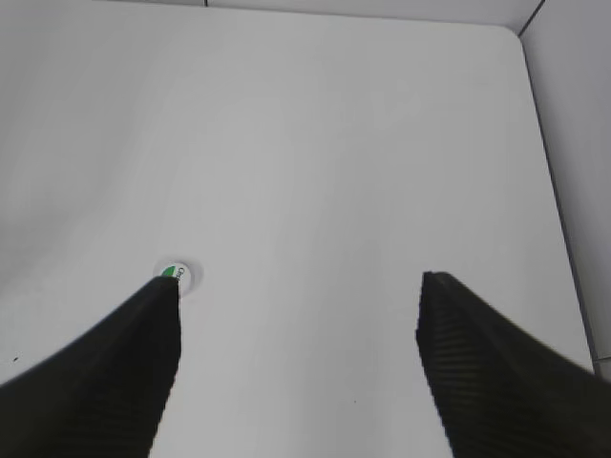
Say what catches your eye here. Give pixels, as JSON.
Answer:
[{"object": "cap", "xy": [178, 275]}]

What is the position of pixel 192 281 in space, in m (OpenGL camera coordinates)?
(-0.104, -0.063, -0.425)

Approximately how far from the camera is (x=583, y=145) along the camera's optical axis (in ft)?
1.57

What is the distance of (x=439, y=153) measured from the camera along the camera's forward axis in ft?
1.60

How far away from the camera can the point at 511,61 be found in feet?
1.75

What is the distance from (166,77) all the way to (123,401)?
1.506ft

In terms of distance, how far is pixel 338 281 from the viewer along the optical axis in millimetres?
434

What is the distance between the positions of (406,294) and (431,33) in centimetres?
30.3

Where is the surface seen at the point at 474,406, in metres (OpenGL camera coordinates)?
(0.032, -0.037, -0.090)

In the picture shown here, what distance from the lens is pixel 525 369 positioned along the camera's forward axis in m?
0.08

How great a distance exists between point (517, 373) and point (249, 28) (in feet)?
1.68

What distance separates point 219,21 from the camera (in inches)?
20.62

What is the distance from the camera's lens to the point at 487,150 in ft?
1.61

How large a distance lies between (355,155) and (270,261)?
141mm

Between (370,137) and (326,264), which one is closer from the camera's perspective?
(326,264)

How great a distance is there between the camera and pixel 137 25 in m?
0.51

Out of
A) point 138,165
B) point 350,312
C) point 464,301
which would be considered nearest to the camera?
point 464,301

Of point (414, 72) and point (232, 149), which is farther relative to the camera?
point (414, 72)
